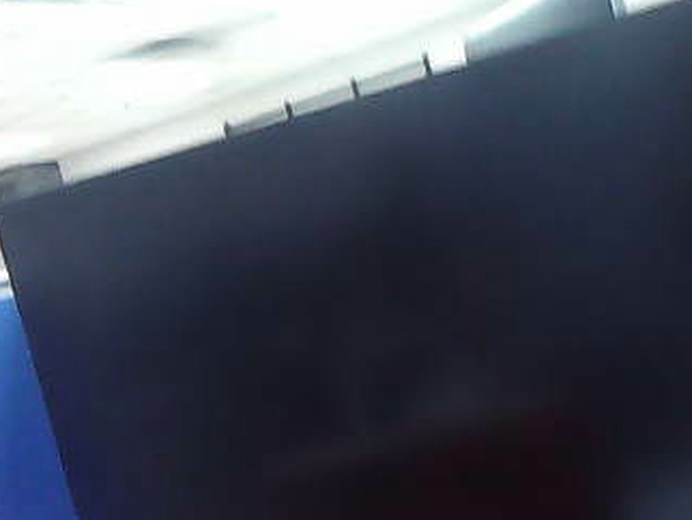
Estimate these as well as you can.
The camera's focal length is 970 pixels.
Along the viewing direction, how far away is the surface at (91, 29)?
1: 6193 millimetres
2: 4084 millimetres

1

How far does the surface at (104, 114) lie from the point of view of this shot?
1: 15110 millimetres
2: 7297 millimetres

2

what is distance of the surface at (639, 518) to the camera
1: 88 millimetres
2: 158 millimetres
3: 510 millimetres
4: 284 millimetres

3

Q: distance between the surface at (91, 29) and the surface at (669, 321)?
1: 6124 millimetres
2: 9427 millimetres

1

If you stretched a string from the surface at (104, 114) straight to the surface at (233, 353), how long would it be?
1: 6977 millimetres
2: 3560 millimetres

1

